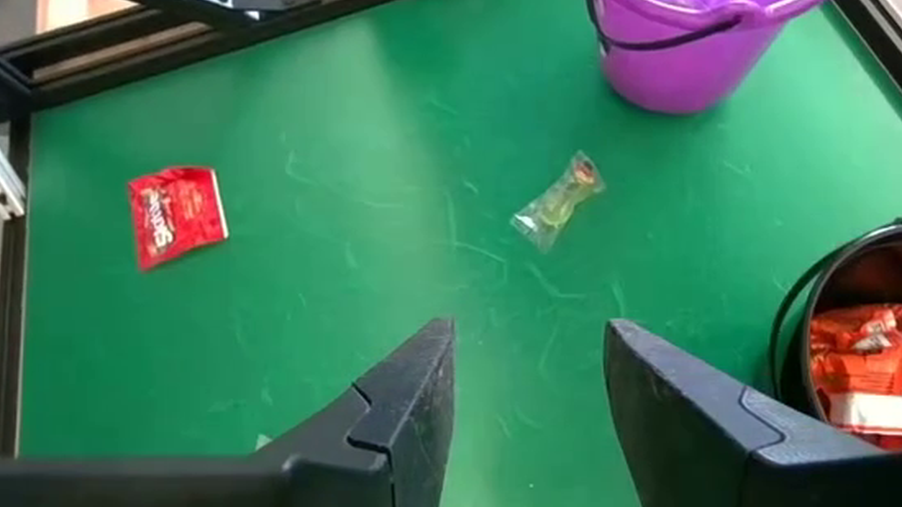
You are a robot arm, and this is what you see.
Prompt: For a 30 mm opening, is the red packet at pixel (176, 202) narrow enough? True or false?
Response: false

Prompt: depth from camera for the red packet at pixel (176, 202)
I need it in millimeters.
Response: 436 mm

